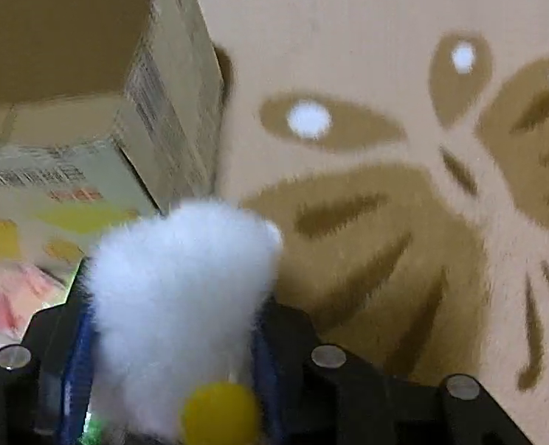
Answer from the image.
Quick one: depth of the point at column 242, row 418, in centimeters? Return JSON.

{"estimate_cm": 8.0}

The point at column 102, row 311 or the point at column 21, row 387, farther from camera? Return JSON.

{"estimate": "point at column 102, row 311"}

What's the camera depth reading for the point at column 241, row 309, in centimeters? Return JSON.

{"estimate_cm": 9.3}

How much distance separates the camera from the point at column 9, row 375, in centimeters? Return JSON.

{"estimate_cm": 6.5}

